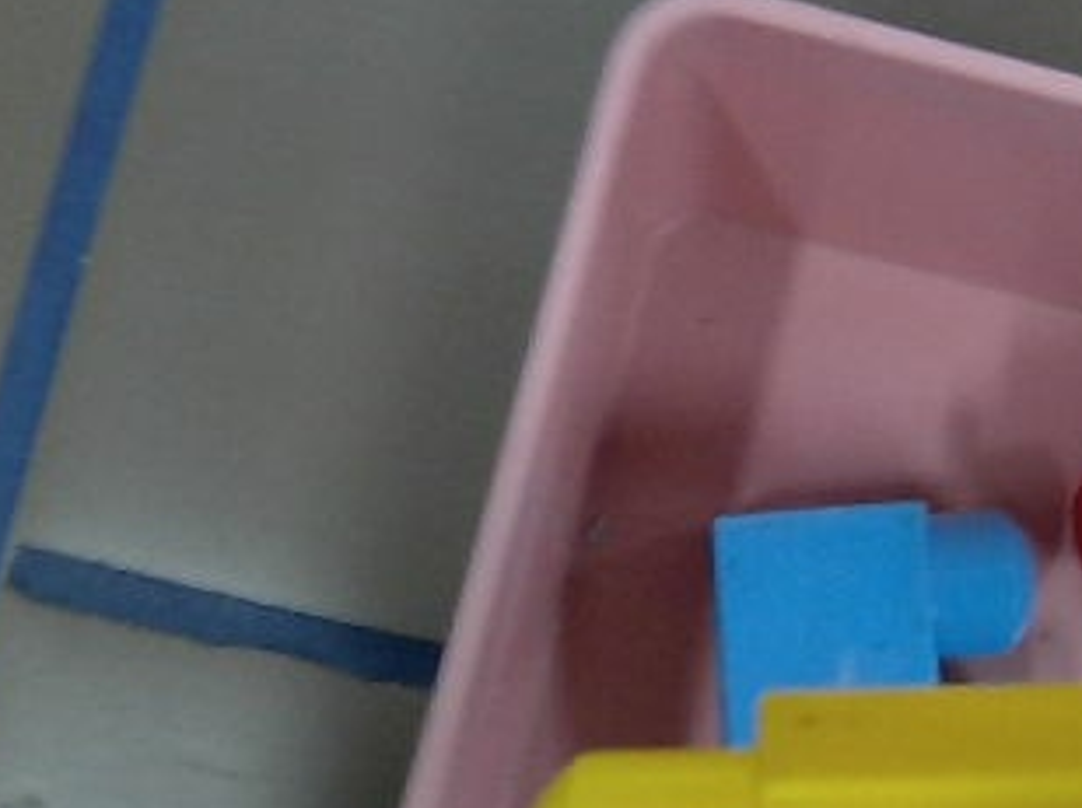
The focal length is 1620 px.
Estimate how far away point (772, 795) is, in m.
0.128
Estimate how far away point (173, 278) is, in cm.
31.5
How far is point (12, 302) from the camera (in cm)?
31.3
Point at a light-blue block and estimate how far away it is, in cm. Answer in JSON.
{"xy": [849, 596], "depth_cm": 28.6}
